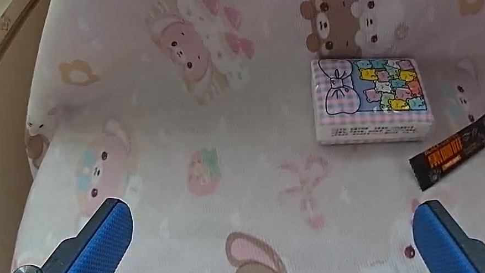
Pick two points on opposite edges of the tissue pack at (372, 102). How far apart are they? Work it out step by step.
Actual size: about 5.4 cm
Edge pixels: (370, 58), (374, 142)
Size in the image = sqrt((374 - 370)^2 + (142 - 58)^2) = 84 px
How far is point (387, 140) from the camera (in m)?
0.204
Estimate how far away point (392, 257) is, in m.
0.166
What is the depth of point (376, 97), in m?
0.196
